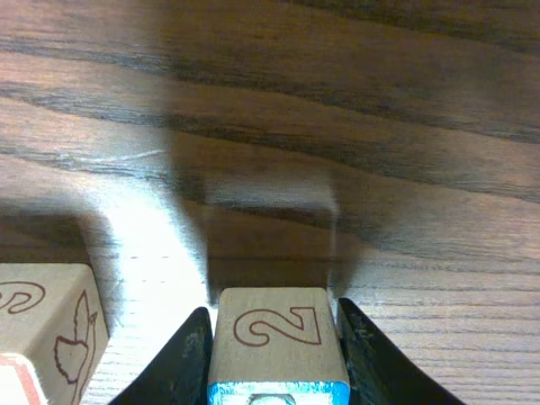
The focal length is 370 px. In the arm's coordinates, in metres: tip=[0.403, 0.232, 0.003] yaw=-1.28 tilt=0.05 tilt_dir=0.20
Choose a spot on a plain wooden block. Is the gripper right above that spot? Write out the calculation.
Plain wooden block: at (9, 341)
Spot straight below the gripper: (263, 334)
Error right in the picture ≈ -0.051 m
Error up in the picture ≈ 0.014 m
Picture right, in the arm's axes = (cos(yaw), sin(yaw)) = (cos(-1.28), sin(-1.28)) = (0.287, -0.958)
Picture up, in the arm's axes = (-sin(yaw), cos(yaw)) = (0.958, 0.287)
Move = error right × picture right + error up × picture up = -0.051 × (0.287, -0.958) + 0.014 × (0.958, 0.287) = (-0.001, 0.053) m
New position = tip + move = (0.403, 0.232) + (-0.001, 0.053) = (0.402, 0.285) m
Distance to move = √((-0.001)² + 0.053²) = 0.053 m
Lined up (within 0.02 m)? 0.053 ≥ 0.02, so no
